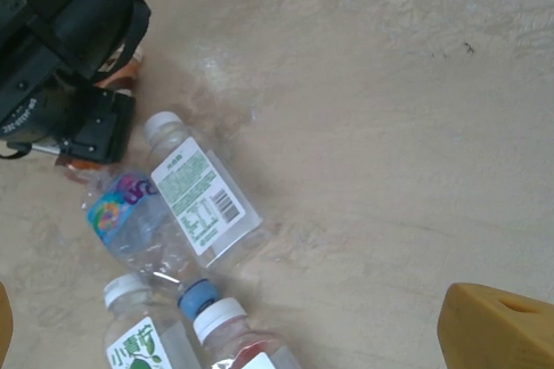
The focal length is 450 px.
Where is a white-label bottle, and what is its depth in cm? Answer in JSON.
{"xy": [151, 354], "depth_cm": 34.6}
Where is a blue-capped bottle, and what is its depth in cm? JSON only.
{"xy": [128, 215], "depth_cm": 39.4}
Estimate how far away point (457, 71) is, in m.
0.336
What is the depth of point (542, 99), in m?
0.301
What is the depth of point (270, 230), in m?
0.374
